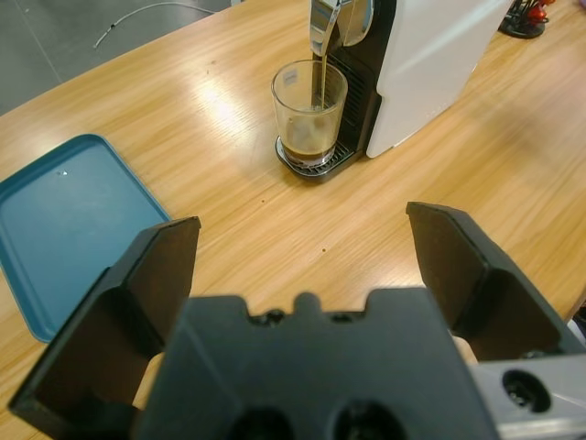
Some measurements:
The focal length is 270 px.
Is the distance from the camera to pixel (218, 269) smaller than the distance from the camera to pixel (430, 225)?
Answer: no
What's the depth of pixel (95, 166) in this frame? Answer in a sentence.
Answer: Pixel (95, 166) has a depth from the camera of 355 millimeters.
I need to know which of pixel (111, 57) and pixel (164, 79) is farther from the camera. Answer in a sentence.
Answer: When pixel (111, 57) and pixel (164, 79) are compared by camera distance, the farther is pixel (111, 57).
Please report the distance between the lens and pixel (157, 242). Answer in a sentence.
Answer: From the lens, pixel (157, 242) is about 88 millimeters away.
How far back from the lens is pixel (447, 220)? Answer in a sentence.
Answer: The camera is separated from pixel (447, 220) by 91 millimeters.
need distance pixel (218, 269) to pixel (430, 225)
Answer in a sentence.
Answer: The real-world distance between pixel (218, 269) and pixel (430, 225) is approximately 245 millimeters.
